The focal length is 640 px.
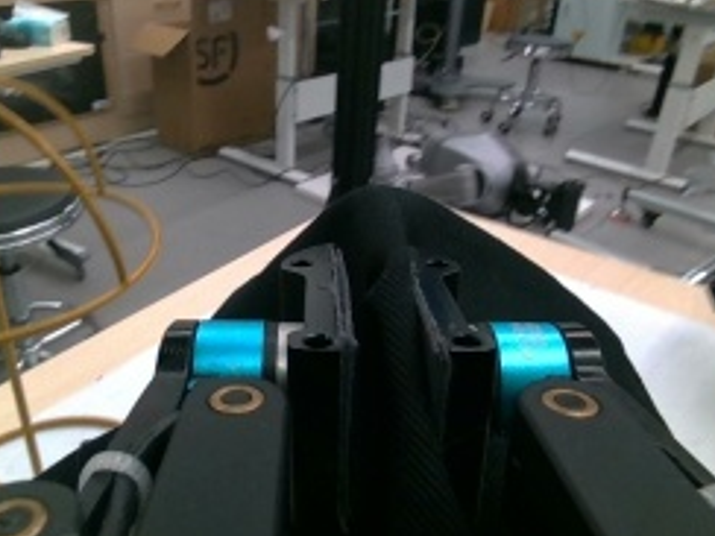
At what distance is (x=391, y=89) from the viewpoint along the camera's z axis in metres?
2.884

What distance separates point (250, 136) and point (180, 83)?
16.74 inches

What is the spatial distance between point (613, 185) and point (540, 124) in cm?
86.2

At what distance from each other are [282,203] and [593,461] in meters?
2.342

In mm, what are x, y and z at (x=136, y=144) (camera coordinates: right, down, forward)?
(-1015, -564, 2833)

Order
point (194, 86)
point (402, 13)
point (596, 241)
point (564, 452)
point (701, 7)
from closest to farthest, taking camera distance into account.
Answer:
point (564, 452) → point (701, 7) → point (596, 241) → point (194, 86) → point (402, 13)

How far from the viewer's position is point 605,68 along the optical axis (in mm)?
4822

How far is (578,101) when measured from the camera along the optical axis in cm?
396.8

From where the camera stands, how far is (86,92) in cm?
274.1

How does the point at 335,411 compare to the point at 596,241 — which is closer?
the point at 335,411

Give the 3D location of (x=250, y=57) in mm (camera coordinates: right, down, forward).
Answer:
(-473, -924, 2755)

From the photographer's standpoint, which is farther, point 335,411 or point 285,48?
point 285,48

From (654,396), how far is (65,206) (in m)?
0.996

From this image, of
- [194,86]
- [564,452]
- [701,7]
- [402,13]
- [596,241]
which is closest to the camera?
[564,452]

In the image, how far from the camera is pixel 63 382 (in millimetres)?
467

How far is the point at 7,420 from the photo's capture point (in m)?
0.435

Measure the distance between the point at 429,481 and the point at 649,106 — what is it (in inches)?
168.19

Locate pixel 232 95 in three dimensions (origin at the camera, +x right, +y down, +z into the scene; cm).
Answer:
(-55.4, -76.3, 277.1)

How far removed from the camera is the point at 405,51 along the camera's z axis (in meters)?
3.181

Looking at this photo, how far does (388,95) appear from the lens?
287.5cm

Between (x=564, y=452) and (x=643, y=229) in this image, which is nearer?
(x=564, y=452)

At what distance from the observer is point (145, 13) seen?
279.2 cm

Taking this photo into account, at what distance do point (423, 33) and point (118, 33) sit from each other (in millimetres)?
1833
